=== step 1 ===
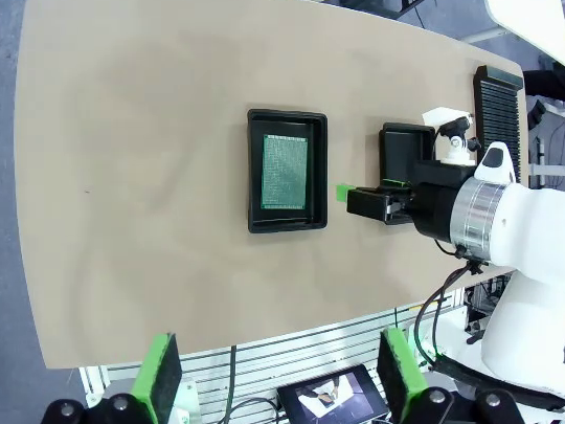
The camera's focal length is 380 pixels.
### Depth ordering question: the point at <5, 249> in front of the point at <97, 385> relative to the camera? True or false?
False

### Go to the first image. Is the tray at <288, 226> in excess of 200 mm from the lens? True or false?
True

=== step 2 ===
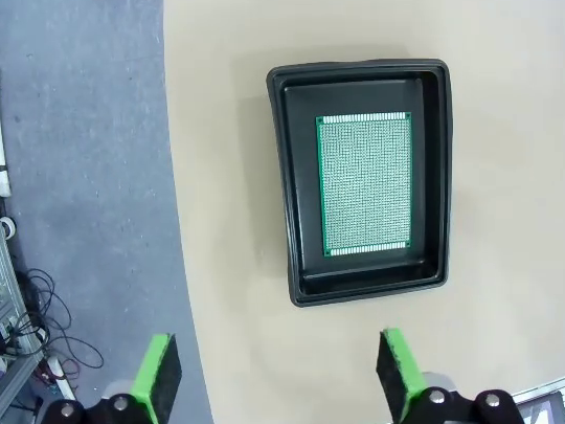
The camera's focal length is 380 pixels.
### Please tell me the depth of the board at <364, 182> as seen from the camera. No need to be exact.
About 308 mm

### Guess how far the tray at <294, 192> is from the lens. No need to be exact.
About 295 mm

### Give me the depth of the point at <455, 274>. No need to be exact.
About 341 mm

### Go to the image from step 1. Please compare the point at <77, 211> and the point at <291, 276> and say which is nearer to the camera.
The point at <77, 211>

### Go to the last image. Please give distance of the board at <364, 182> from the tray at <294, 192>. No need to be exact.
About 61 mm

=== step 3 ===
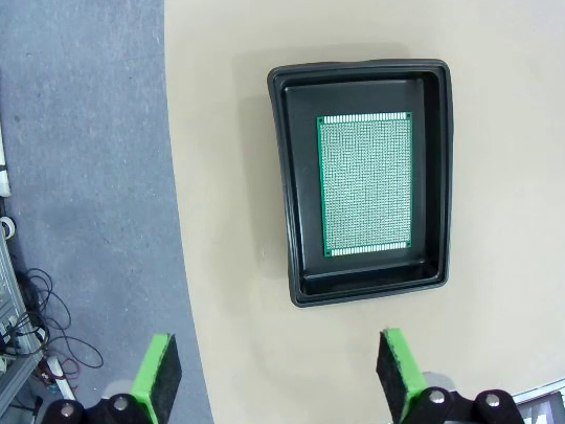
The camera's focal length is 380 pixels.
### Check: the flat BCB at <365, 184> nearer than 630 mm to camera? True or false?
True

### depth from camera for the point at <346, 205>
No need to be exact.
About 312 mm

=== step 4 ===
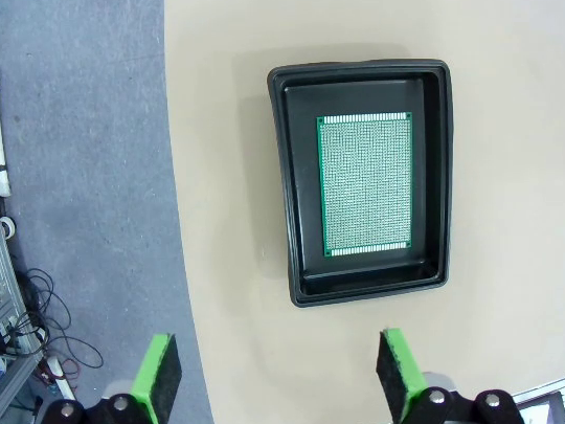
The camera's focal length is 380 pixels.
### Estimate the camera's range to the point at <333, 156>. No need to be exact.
About 299 mm

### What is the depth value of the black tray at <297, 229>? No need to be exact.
About 299 mm

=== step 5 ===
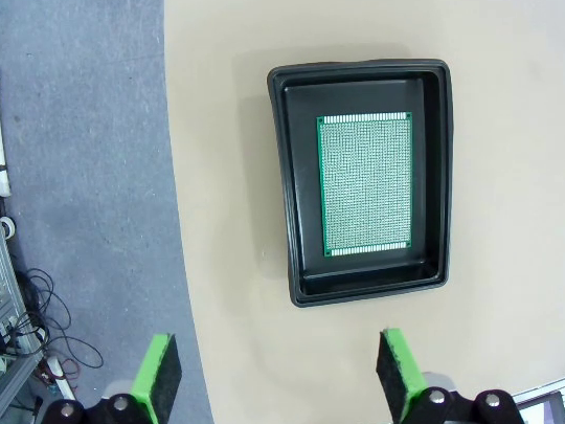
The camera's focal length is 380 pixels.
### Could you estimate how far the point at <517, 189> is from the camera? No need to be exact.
About 316 mm

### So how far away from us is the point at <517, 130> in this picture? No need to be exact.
About 299 mm

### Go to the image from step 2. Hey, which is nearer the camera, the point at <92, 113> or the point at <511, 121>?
The point at <511, 121>

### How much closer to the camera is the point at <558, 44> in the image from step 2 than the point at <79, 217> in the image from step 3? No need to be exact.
943 mm

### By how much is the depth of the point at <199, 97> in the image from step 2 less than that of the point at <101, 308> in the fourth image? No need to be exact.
1048 mm

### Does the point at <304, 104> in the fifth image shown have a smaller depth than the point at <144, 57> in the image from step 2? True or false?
True

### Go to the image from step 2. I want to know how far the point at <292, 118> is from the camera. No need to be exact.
About 289 mm

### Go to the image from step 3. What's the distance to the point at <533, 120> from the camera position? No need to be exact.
About 297 mm

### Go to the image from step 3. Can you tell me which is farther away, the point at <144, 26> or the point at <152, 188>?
The point at <152, 188>

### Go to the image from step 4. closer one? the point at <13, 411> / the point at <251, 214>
The point at <251, 214>

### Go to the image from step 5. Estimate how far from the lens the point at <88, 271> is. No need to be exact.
About 1281 mm

